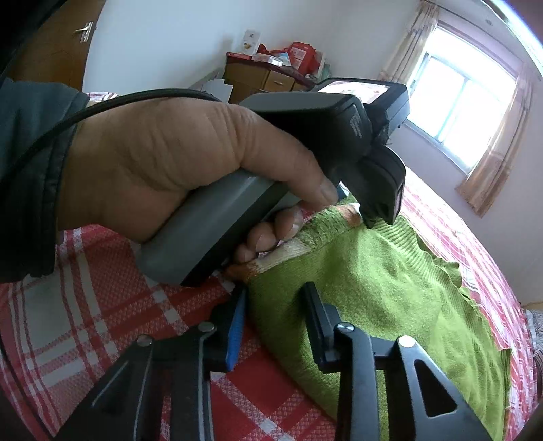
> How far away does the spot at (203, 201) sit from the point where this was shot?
0.090 metres, roughly.
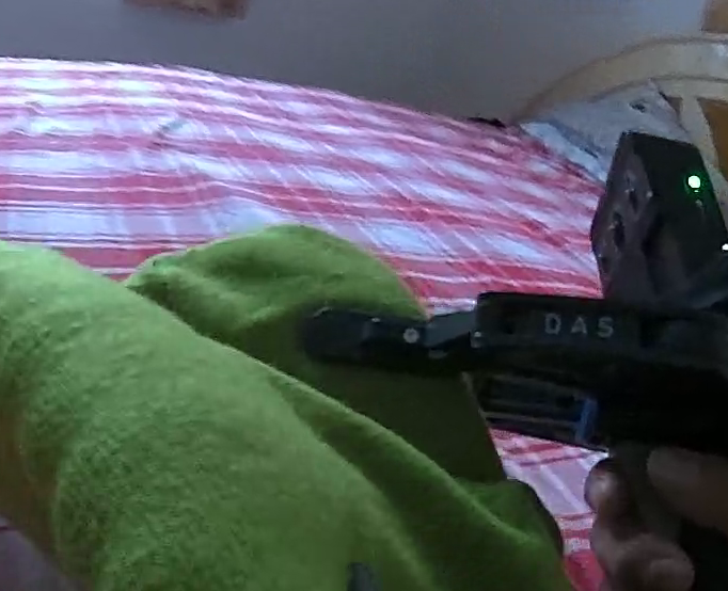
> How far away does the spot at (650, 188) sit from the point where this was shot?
0.220 metres, roughly.
